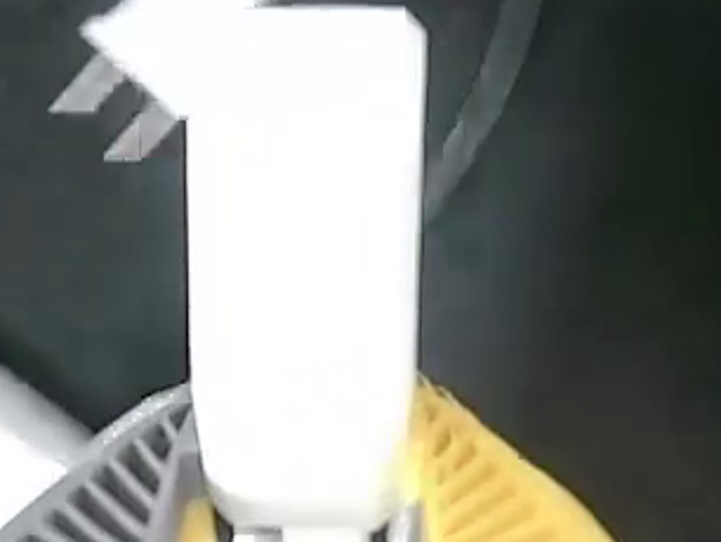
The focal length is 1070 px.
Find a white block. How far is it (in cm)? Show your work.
Position in the image: (302, 248)
Endpoints: (305, 8), (305, 531)
Apparent size = 531 - 8 = 523 px
Real size ≈ 5.7 cm
Distance = focal length · real size / apparent size = 1070 · 5.7 / 523 = 11.7 cm
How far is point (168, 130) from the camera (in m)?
0.200
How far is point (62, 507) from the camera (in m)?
0.104
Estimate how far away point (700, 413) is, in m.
0.202
